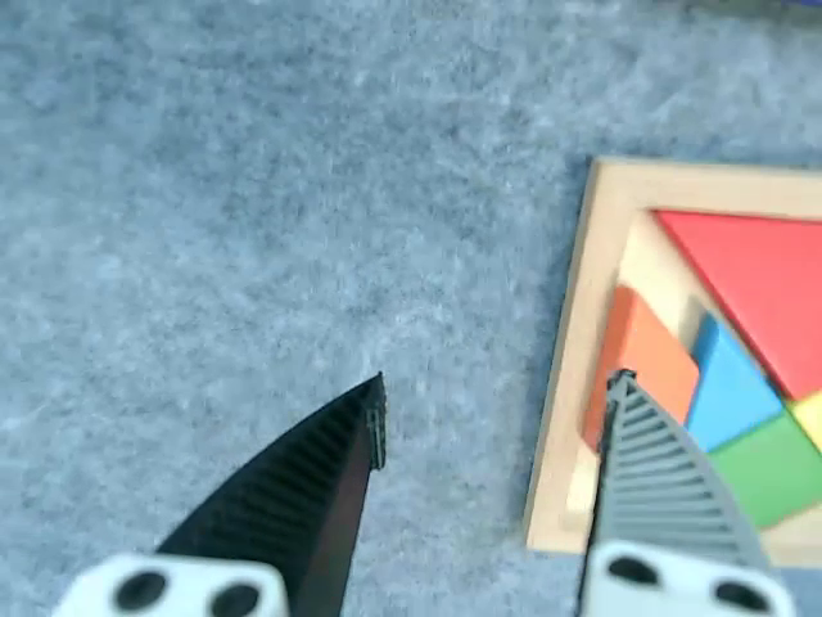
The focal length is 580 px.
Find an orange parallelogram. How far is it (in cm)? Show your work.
Pixel: (642, 360)
Endpoints: (596, 365), (695, 388)
Size in pixels = √((695 − 596)² + (388 − 365)²) = 102 px
Real size ≈ 2.7 cm
Depth = focal length × real size / size in pixels = 580 × 2.7 / 102 = 15.4 cm
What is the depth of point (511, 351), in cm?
16.0
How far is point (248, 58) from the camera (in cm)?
12.9
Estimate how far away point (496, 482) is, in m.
0.181
